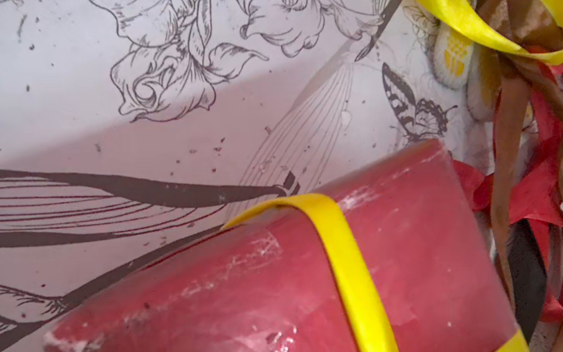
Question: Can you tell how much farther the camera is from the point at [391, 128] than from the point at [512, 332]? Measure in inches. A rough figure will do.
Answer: About 5 inches

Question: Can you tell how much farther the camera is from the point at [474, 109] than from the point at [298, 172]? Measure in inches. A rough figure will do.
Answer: About 3 inches

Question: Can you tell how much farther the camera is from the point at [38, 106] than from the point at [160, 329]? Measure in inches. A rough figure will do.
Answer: About 3 inches

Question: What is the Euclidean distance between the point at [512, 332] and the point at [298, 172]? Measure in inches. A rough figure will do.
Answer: About 4 inches

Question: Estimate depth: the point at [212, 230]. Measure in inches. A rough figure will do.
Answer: About 7 inches

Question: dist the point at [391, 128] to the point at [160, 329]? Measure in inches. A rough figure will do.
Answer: About 8 inches

